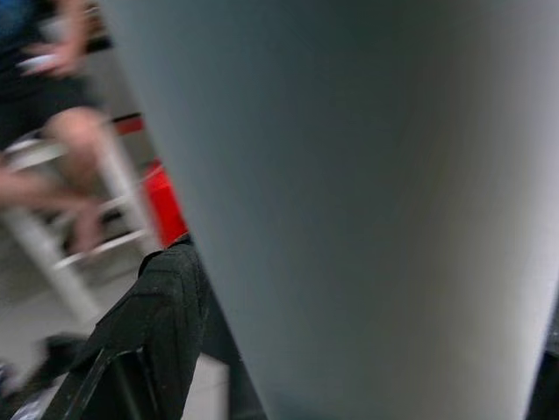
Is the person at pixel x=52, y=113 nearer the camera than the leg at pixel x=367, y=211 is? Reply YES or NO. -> NO
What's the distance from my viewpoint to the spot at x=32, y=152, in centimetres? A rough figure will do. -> about 93 cm
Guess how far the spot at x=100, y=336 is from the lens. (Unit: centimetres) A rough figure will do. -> about 6 cm
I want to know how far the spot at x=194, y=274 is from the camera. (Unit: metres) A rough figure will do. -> about 0.08 m
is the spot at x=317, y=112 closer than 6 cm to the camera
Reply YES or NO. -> YES
